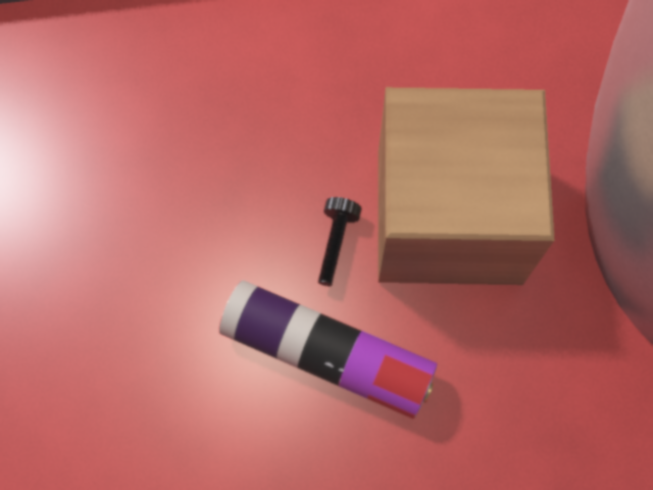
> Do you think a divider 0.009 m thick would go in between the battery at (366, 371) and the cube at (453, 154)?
Yes
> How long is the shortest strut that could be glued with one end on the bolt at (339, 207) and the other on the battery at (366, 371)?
0.010 m
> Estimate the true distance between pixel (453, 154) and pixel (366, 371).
0.068 m
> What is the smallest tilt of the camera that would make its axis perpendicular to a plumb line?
71°
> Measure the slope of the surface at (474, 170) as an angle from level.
0°
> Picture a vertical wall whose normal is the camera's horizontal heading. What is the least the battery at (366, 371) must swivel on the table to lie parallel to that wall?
24°
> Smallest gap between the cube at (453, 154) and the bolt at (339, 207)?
0.005 m
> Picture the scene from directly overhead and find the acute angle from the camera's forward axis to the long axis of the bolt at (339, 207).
14°
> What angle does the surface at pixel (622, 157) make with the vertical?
5°
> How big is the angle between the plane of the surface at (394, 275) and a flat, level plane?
90°
